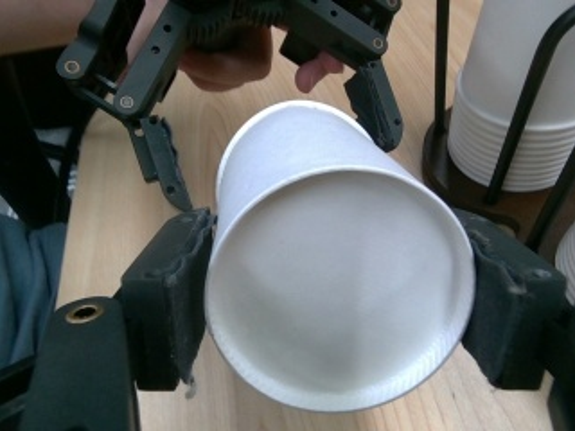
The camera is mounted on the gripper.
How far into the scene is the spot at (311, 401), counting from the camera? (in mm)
Around 80 mm.
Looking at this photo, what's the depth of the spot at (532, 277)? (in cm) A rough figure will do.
Its depth is about 7 cm.
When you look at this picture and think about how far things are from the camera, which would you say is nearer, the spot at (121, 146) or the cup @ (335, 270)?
The cup @ (335, 270) is closer.
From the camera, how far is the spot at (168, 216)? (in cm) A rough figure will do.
It's 29 cm away.
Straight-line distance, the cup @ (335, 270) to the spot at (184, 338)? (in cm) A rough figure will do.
Roughly 3 cm.
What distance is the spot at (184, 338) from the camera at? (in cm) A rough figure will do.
7 cm, roughly.
